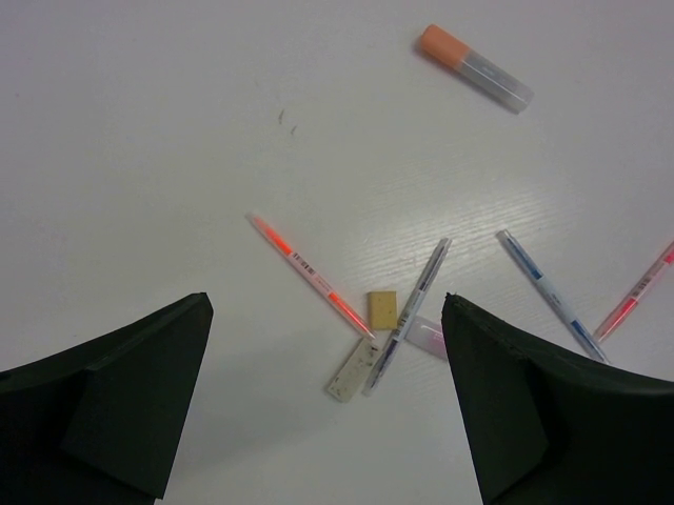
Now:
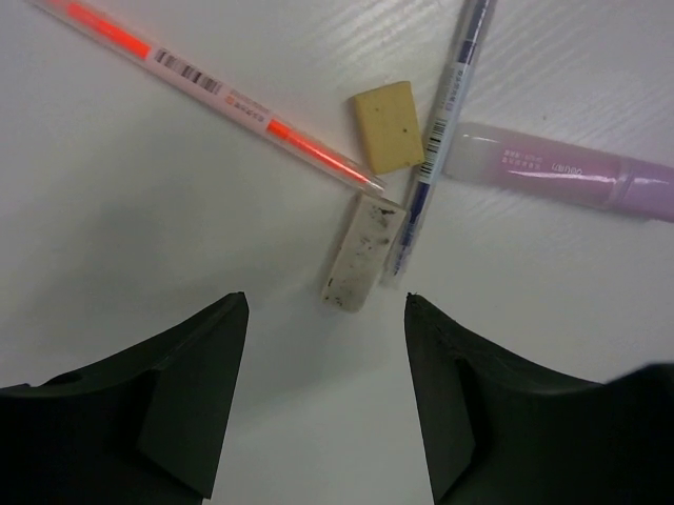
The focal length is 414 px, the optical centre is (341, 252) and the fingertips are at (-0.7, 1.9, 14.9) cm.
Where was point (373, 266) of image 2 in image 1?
[360, 377]
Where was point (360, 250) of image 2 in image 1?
[356, 366]
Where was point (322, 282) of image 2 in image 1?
[331, 380]
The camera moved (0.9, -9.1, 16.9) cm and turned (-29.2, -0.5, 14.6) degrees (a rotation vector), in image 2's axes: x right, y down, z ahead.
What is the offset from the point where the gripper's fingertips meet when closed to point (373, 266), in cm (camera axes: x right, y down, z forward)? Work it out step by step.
Match in image 1: (360, 377)
Lens distortion: small
With the camera's turn undone = (360, 377) rotated by (29.2, 0.5, -14.6) degrees = (367, 154)
Disparity in y = 154 - 266 = -112 px
Pixels from centre = 154 - 252 = -98 px
Depth = (focal length * move down - pixels from centre * move ahead) / disparity = (414 * (-9.1) - (-98) * 16.9) / (-112) = (-3767.4 - (-1656.2)) / (-112) = -2111.2 / (-112) = 18.8 cm
Right of the camera = (x - centre x) * depth / focal length = (373 - 341) * 18.8 / 414 = 1.5 cm
Down from the camera = (y - centre y) * depth / focal length = (266 - 252) * 18.8 / 414 = 0.6 cm
From the fingertips = (right, down, depth) - fingertips = (1.5, 0.6, 18.8) - (-0.7, 1.9, 14.9) = (2.2, -1.3, 3.9) cm
Between the fingers? no
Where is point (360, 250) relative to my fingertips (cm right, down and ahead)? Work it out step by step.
Match in image 1: (356, 366)
Lens distortion: small
With the camera's turn undone = (356, 366) rotated by (29.2, 0.5, -14.6) degrees = (360, 145)
Disparity in y = 145 - 250 = -105 px
Pixels from centre = 145 - 252 = -107 px
Depth = (focal length * move down - pixels from centre * move ahead) / disparity = (414 * (-9.1) - (-107) * 16.9) / (-105) = (-3767.4 - (-1808.3)) / (-105) = -1959.1 / (-105) = 18.7 cm
Right of the camera = (x - centre x) * depth / focal length = (360 - 341) * 18.7 / 414 = 0.9 cm
Down from the camera = (y - centre y) * depth / focal length = (250 - 252) * 18.7 / 414 = -0.1 cm
From the fingertips = (right, down, depth) - fingertips = (0.9, -0.1, 18.7) - (-0.7, 1.9, 14.9) = (1.6, -2.0, 3.8) cm
Between the fingers? no
